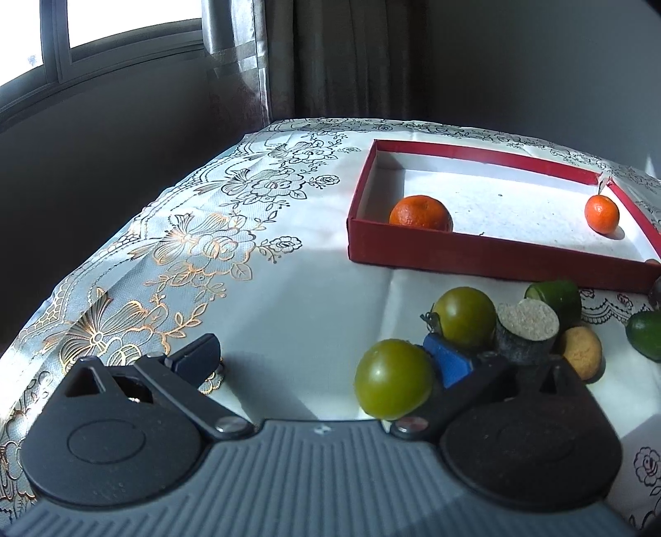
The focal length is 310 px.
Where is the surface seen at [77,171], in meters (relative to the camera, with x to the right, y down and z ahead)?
(-0.517, -0.193, 0.480)

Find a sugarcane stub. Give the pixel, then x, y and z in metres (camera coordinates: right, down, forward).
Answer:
(526, 330), at (0.094, 0.031, 0.115)

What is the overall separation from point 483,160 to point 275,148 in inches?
11.58

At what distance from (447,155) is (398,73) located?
0.859 m

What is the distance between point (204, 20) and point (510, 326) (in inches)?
30.93

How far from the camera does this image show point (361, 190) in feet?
0.776

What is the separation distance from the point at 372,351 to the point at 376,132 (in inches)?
16.73

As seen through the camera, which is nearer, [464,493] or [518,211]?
[464,493]

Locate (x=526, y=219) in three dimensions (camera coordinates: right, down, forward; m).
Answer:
(0.191, -0.041, 0.240)

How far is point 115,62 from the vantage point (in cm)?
44.5

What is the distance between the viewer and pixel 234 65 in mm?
560

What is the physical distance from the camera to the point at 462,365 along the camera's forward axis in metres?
0.099

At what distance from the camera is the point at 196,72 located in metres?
0.594

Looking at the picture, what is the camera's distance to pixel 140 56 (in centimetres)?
48.1

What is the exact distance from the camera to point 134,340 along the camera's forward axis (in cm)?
16.0

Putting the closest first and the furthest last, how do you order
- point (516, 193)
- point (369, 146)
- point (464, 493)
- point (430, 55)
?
point (464, 493), point (516, 193), point (369, 146), point (430, 55)

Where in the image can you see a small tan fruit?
(580, 351)

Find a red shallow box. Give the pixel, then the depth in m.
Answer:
(454, 252), 0.180 m

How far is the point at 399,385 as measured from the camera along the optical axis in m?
0.109

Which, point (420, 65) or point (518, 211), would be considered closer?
point (518, 211)
